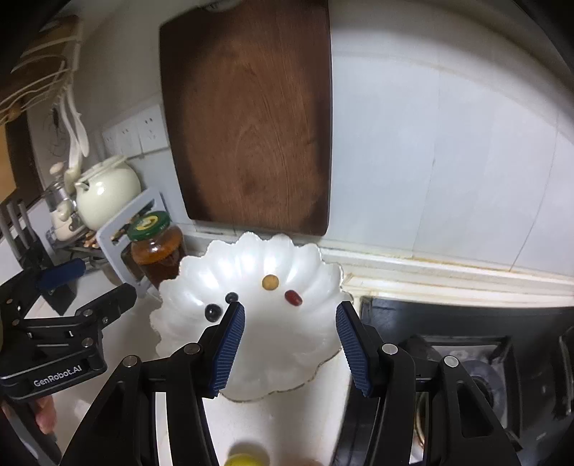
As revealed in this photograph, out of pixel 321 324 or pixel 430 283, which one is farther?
pixel 430 283

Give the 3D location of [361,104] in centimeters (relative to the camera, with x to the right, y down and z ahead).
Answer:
(9.1, -18.2, 23.0)

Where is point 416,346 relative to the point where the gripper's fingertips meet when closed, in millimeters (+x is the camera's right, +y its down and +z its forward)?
(151, 83, 86)

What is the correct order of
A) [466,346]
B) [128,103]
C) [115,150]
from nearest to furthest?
1. [466,346]
2. [128,103]
3. [115,150]

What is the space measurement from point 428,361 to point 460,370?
15mm

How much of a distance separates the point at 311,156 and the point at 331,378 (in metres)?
0.29

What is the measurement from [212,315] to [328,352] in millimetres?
185

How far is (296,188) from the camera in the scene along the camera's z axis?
0.988ft

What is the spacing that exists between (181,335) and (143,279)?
175mm

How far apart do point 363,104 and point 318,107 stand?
0.206 feet

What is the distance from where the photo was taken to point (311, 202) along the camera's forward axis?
1.003ft

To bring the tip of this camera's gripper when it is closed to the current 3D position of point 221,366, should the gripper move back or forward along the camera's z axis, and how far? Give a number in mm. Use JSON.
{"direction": "back", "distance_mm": 55}

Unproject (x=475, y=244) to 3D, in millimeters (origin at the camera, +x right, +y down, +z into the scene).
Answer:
(329, -3, 291)

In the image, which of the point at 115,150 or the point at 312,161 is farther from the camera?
the point at 115,150

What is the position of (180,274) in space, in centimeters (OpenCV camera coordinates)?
(-18.2, 4.7, 33.5)

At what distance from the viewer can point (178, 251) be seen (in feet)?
1.12

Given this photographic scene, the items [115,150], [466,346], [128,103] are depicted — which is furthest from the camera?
[115,150]

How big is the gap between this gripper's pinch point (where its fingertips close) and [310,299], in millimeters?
219

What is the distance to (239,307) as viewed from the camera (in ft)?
0.37

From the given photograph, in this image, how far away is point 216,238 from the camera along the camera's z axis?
44.2cm

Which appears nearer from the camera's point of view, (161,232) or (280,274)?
(161,232)

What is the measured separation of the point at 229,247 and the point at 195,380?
1.107 ft

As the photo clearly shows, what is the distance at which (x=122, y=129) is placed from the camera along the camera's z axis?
33.3cm

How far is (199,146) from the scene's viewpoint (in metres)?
0.30

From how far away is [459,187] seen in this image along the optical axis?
0.25 m

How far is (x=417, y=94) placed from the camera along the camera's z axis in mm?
195

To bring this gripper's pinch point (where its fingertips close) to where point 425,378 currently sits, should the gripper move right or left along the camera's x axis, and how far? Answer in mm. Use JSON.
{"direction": "right", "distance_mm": 49}
